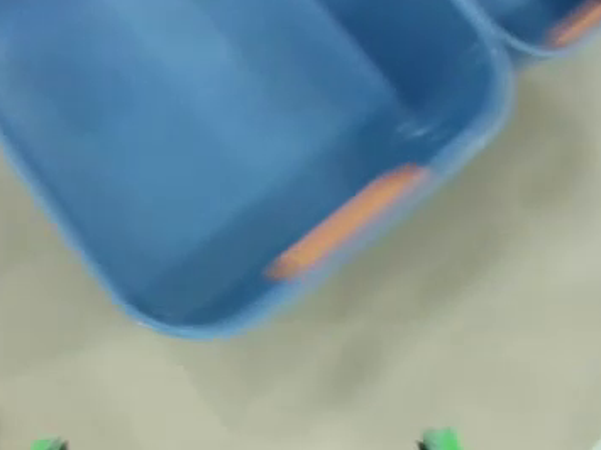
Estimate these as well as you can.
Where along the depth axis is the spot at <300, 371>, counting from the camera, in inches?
about 12.6 inches
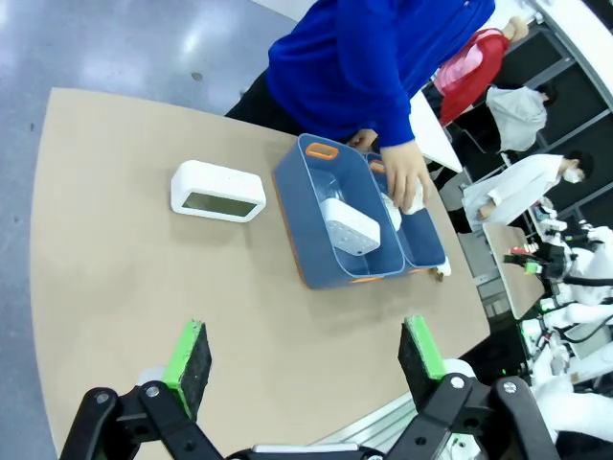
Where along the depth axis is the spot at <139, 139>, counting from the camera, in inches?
about 19.3 inches
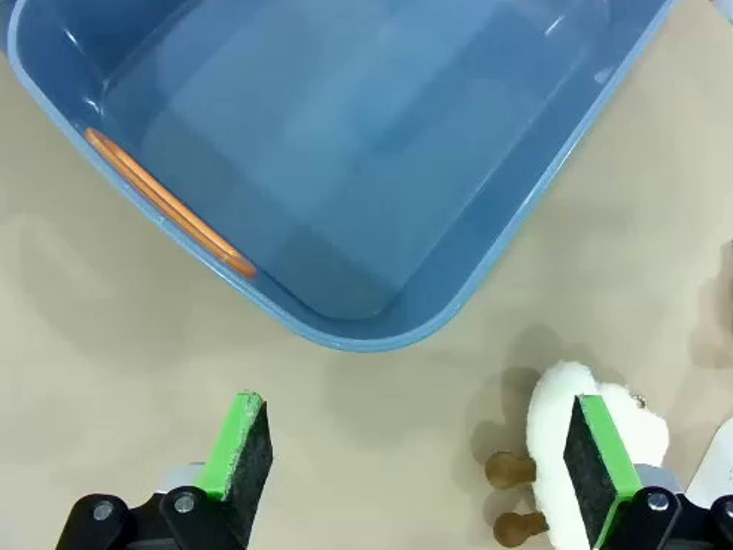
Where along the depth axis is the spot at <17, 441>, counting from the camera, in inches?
about 9.0 inches
